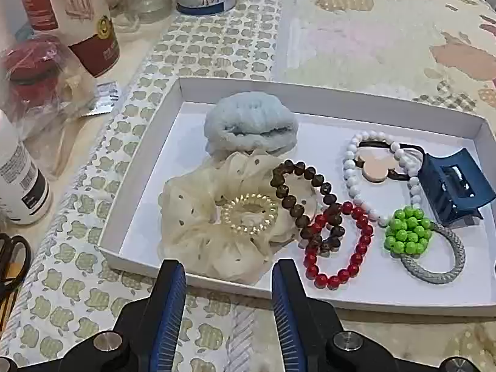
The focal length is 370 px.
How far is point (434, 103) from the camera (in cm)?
39.1
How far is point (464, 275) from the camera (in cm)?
25.6
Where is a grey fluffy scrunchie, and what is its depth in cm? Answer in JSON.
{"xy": [241, 121], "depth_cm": 31.4}
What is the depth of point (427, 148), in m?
0.34
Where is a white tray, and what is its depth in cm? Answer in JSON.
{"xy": [174, 143], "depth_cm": 36.6}
